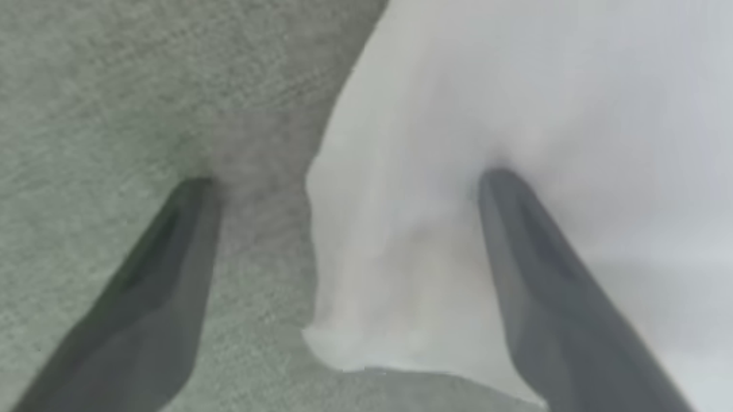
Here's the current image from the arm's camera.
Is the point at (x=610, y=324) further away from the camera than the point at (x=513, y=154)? No
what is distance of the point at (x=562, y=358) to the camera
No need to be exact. 8cm
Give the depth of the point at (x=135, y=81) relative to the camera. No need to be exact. 9cm
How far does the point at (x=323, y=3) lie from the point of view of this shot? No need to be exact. 9cm
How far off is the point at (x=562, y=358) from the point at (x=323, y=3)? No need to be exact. 5cm
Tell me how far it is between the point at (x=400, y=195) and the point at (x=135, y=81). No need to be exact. 4cm
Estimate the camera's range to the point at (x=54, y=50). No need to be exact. 9cm
